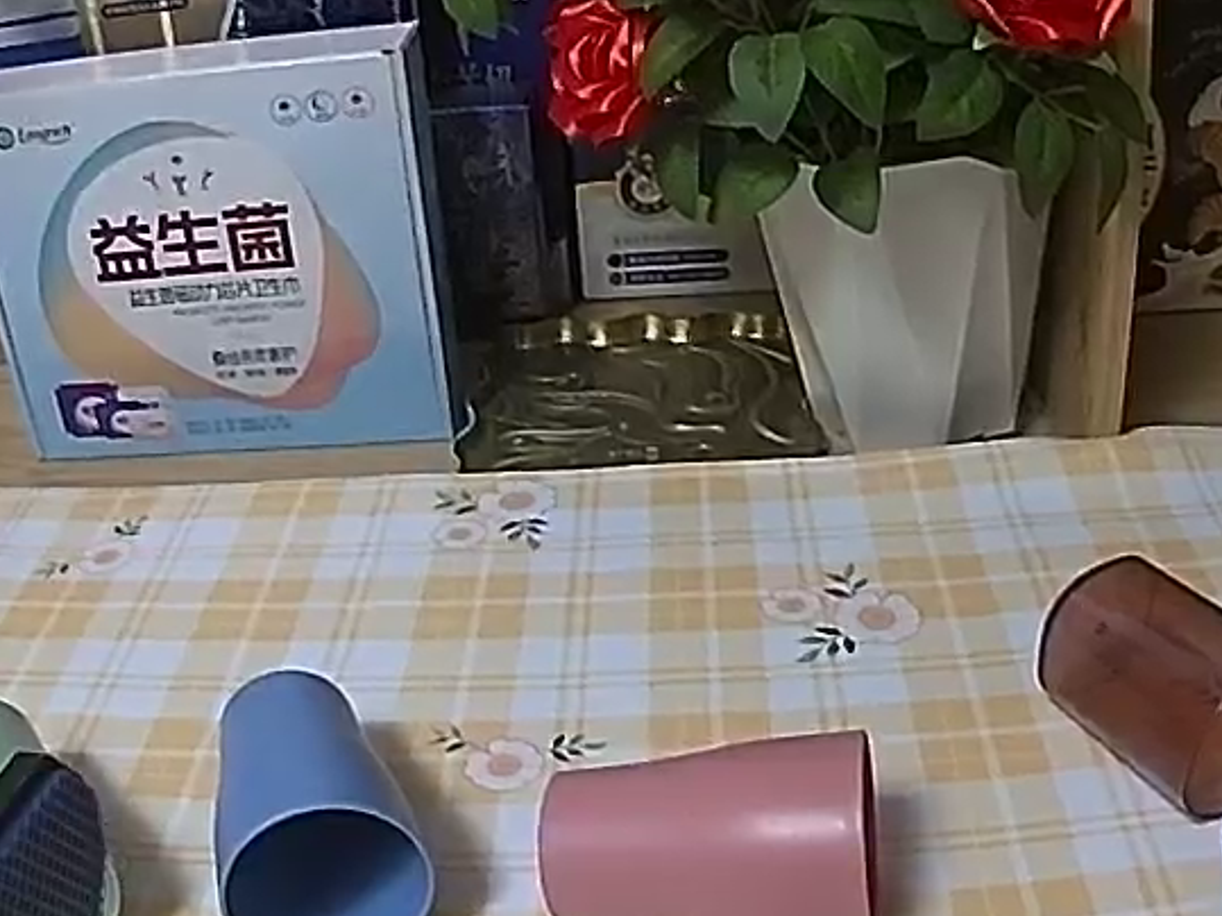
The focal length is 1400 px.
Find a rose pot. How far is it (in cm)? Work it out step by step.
Position in the image: (912, 316)
Endpoints: (792, 326), (1036, 286)
Apparent size = √((1036 − 792)² + (326 − 286)²) = 247 px
Actual size ≈ 13.0 cm
Depth = focal length × actual size ÷ apparent size = 1400 × 13.0 ÷ 247 = 73.7 cm
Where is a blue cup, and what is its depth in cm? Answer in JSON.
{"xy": [320, 869], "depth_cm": 46.4}
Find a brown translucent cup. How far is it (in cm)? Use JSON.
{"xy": [1150, 665], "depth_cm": 47.3}
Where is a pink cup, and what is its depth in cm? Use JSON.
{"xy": [749, 837], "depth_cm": 40.9}
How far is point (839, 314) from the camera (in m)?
0.716
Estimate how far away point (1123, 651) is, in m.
0.483
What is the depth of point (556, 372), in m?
0.880
